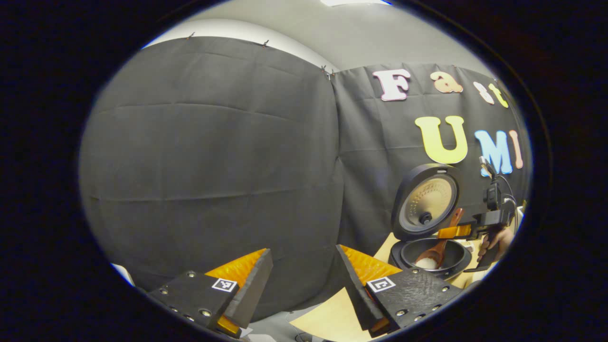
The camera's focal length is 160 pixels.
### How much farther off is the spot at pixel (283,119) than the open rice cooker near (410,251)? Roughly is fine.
423 millimetres

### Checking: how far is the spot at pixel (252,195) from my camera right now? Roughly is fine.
583 millimetres

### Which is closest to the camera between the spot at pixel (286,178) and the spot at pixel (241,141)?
The spot at pixel (241,141)

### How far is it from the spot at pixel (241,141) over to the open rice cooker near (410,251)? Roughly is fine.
752 millimetres

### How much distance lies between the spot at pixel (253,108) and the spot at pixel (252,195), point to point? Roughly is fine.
448 millimetres

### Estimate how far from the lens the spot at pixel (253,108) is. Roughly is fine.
618 millimetres

